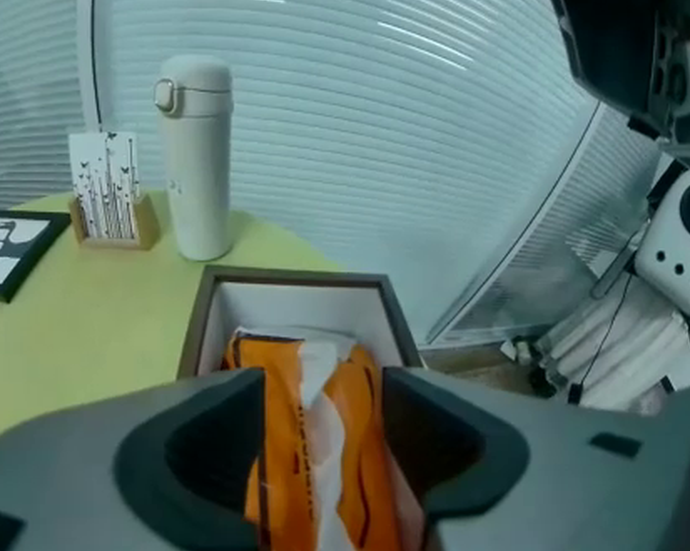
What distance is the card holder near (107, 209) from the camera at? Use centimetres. I'd say 21.6 centimetres.
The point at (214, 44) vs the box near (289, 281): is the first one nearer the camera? No
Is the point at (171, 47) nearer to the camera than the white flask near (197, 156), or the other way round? The white flask near (197, 156) is nearer the lens.
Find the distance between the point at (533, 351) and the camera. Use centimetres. Roughly 120.4 centimetres.
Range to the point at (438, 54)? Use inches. Somewhere near 13.2 inches.
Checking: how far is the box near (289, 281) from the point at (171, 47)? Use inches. I get 17.5 inches.
